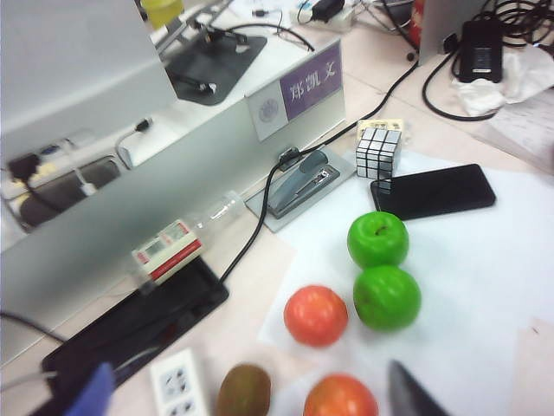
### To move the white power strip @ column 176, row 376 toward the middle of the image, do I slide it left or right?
right

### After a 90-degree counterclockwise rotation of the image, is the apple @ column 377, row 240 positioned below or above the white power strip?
above

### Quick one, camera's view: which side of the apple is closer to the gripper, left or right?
left

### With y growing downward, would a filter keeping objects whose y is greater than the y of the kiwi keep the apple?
no

